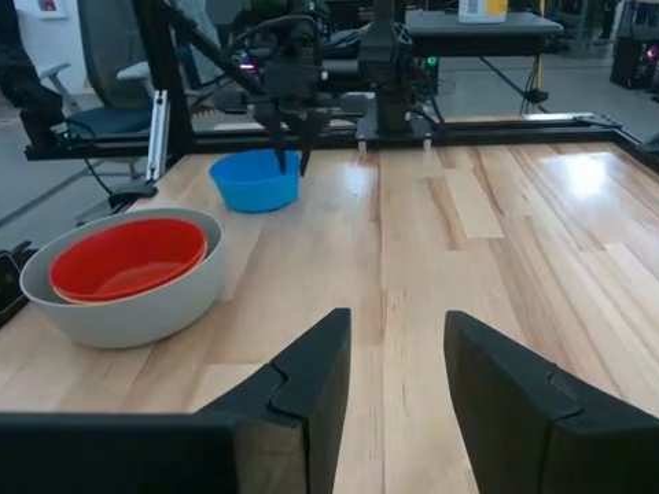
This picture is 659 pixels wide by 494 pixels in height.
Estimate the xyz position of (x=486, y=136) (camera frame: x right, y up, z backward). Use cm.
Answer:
(26.3, 18.4, -72.1)

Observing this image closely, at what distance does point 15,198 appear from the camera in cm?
266.8

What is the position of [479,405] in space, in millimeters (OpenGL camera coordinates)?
(28, -29, -79)

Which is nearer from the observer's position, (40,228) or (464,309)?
(464,309)

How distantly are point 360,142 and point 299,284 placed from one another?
14.63 inches

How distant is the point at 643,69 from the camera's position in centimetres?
397.8

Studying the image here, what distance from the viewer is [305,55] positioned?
1.548 feet

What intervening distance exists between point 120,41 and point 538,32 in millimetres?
1951

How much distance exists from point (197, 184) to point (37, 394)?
38.2 cm

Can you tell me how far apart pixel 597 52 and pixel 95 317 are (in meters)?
5.855

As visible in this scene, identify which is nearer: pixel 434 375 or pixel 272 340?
pixel 434 375

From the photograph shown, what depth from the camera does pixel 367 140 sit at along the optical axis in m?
0.727

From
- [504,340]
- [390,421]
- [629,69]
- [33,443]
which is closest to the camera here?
[33,443]

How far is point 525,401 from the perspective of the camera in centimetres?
6.1

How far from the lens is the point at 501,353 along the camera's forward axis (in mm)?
77

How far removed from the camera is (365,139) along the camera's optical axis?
0.726 m

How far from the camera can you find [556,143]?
0.700 m

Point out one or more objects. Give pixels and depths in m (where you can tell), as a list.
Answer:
- larger pale grey bowl (135, 309): 0.347 m
- light blue bowl (254, 181)
- red bowl (128, 258): 0.441 m
